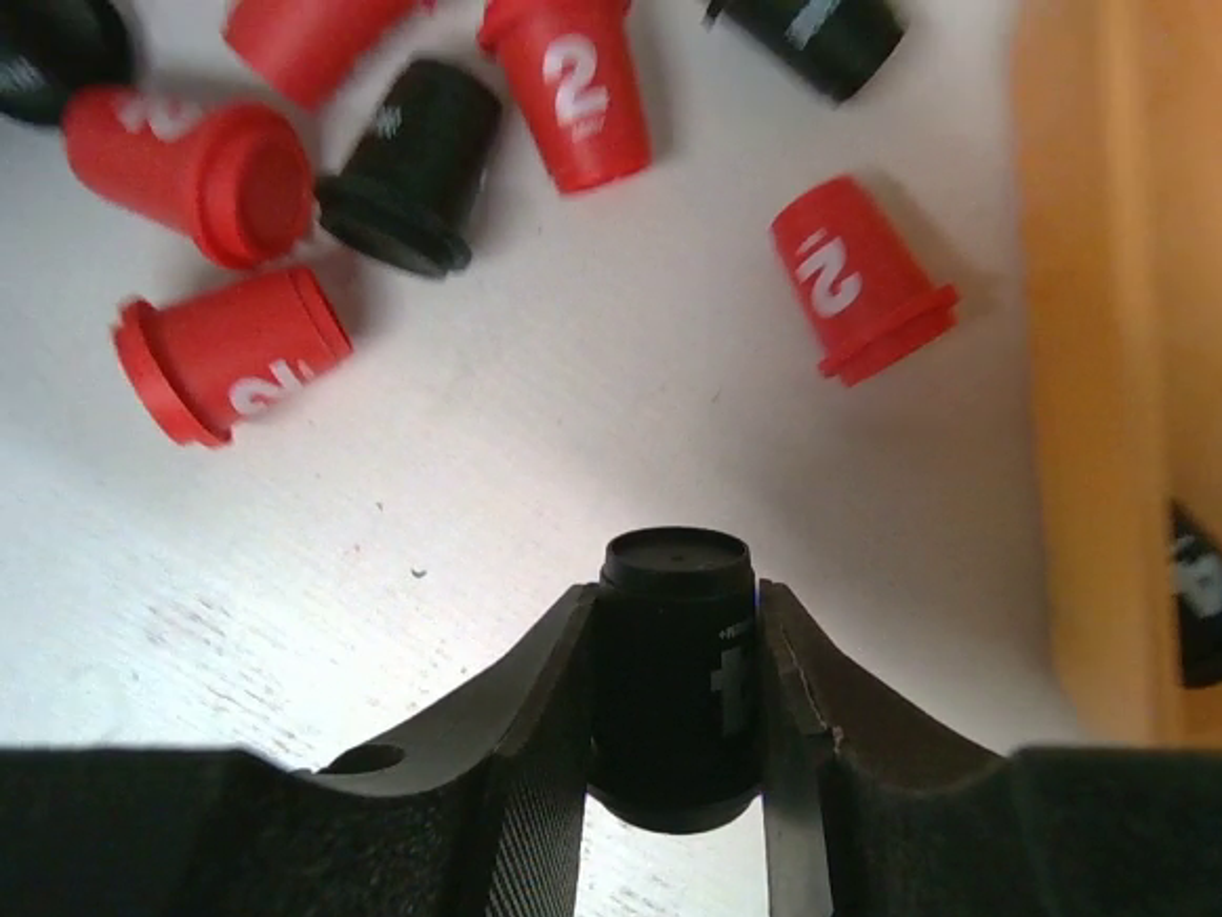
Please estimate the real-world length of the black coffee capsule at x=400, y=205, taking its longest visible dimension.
about 44 millimeters
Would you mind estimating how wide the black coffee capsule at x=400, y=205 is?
about 28 millimeters
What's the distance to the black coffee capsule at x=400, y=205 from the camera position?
about 172 millimeters
